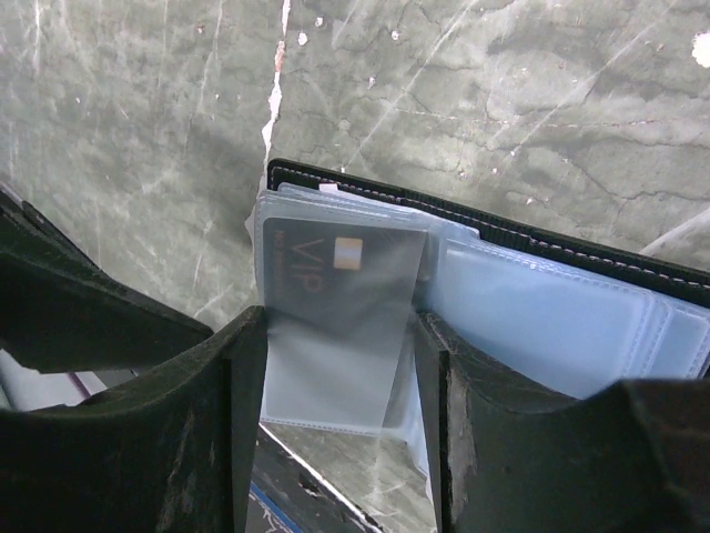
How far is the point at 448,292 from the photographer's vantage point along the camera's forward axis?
131mm

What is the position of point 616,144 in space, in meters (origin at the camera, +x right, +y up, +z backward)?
(0.060, 0.028, -0.103)

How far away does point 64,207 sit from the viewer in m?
0.310

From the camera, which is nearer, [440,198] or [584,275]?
[584,275]

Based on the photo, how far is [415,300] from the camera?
0.457 ft

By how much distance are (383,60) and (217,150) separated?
91 mm

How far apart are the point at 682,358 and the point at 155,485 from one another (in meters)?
0.113

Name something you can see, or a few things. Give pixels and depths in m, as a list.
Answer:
- black credit card (334, 272): 0.140 m

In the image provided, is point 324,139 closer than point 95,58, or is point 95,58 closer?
point 324,139

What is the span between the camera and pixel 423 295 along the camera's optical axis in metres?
0.138

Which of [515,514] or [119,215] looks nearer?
[515,514]

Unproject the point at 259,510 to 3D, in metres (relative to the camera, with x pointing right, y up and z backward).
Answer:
(-0.066, -0.155, -0.273)

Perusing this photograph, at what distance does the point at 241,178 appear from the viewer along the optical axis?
0.186 metres

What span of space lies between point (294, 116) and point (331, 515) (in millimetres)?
207

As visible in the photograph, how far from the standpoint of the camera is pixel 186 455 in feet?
0.256

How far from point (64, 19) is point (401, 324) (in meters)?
0.238

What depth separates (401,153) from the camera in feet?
0.451

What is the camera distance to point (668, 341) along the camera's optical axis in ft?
0.333
